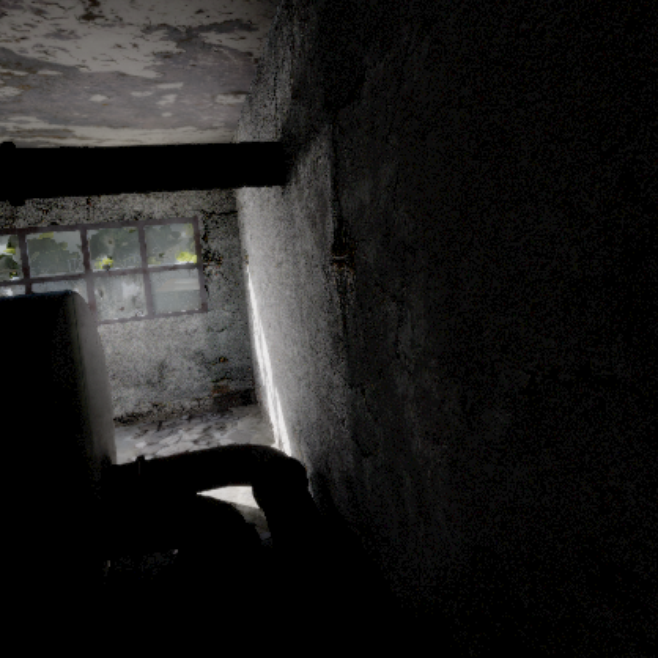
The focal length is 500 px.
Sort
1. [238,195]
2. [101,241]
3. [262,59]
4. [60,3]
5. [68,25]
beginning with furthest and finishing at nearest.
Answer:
[101,241] → [238,195] → [262,59] → [68,25] → [60,3]

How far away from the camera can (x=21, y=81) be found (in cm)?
743

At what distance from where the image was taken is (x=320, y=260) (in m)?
5.33

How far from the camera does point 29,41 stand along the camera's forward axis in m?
6.15

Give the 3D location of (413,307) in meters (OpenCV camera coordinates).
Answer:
(0.54, -0.14, 3.21)

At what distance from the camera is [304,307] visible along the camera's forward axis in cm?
640

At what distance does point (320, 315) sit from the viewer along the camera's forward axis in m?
5.65

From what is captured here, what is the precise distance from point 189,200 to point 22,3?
294 inches

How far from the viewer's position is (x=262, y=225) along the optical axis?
29.7 ft

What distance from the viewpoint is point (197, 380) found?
43.9 ft

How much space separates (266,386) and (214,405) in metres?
2.96

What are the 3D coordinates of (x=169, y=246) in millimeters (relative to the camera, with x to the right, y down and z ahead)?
(-14546, -7637, 45838)

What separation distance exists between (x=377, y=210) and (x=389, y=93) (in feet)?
2.65

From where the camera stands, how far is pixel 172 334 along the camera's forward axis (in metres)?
13.1

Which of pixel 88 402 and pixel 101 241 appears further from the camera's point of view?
pixel 101 241

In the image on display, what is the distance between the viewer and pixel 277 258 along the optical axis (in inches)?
310

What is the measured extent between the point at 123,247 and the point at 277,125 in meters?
42.3

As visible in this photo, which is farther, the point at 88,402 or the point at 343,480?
the point at 88,402

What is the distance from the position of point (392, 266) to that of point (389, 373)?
2.75ft

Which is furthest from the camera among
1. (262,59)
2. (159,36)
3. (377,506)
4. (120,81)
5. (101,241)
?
(101,241)

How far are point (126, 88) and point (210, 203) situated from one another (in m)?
4.80

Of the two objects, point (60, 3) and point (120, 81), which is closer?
point (60, 3)

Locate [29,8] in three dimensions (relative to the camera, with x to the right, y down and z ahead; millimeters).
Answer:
(-3326, -3556, 5361)
